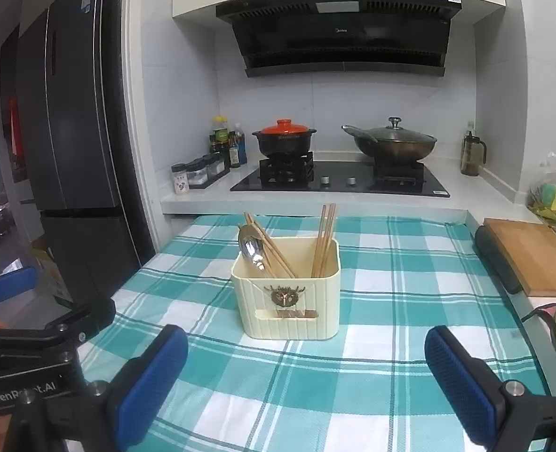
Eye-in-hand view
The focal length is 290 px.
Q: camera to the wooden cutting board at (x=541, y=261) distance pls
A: ~39.7 cm
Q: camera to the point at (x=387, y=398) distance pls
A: ~31.4 cm
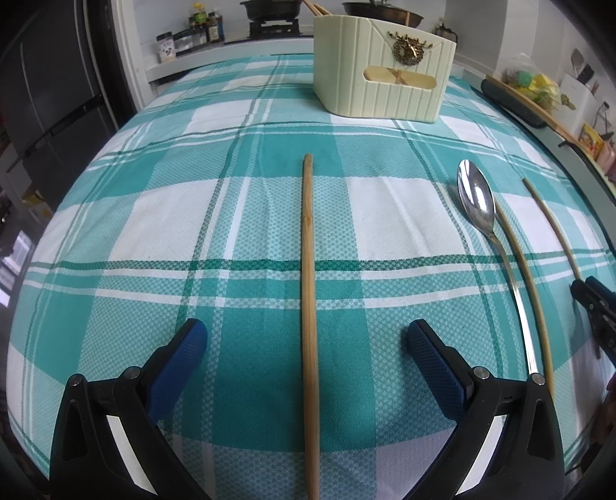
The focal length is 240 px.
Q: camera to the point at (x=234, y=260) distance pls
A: ~13.0 cm
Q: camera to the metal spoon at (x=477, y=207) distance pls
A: ~14.2 cm
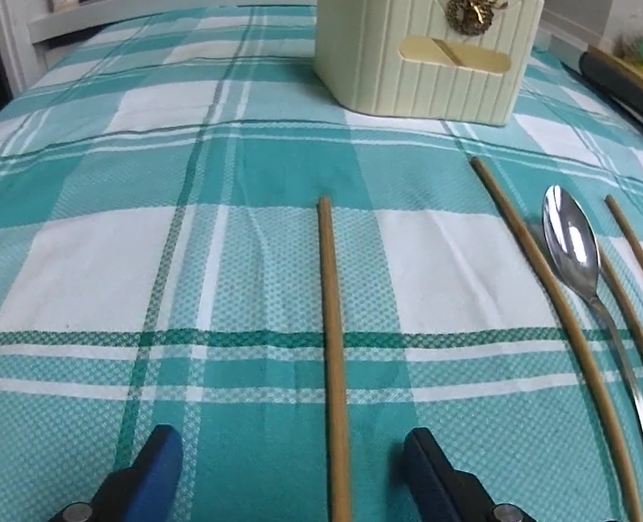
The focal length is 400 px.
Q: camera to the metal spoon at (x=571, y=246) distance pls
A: ~17.8 cm
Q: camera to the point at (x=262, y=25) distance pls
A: ~49.4 cm
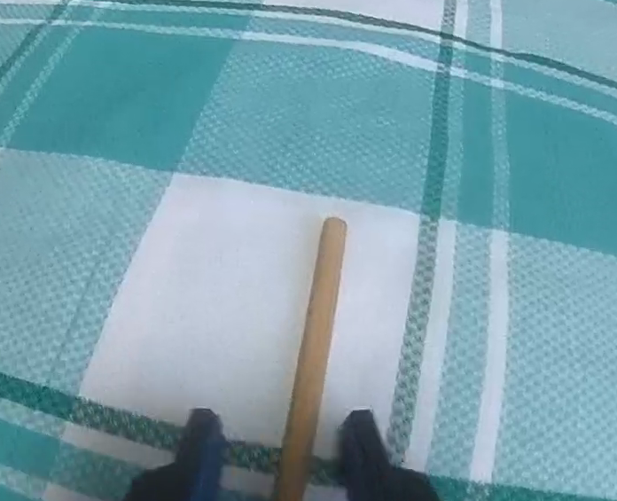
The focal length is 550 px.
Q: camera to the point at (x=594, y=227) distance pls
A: ~16.0 cm
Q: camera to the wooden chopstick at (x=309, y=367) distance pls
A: ~13.0 cm
